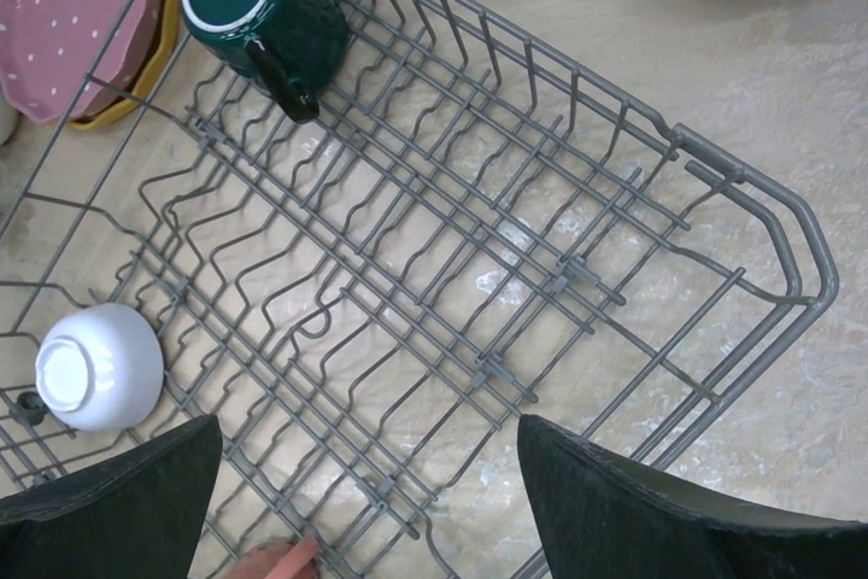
Question: To open up space between the gripper and the yellow plate at 152,65, which way should the gripper move sideways?
Answer: right

Question: Is the small bowl at 99,367 placed to the right of the hand?
Answer: no

Question: do the fingertips undershoot the small bowl at 99,367 when the gripper goes 10 cm forward?
Answer: yes

Question: If the robot picked up the small bowl at 99,367, which way would it have to carry it in the image to reach the yellow plate at 152,65, down or up?
Answer: up

Question: Would the fingertips overshoot the level of the yellow plate at 152,65 were the gripper moved 50 cm forward along its axis?
Answer: yes

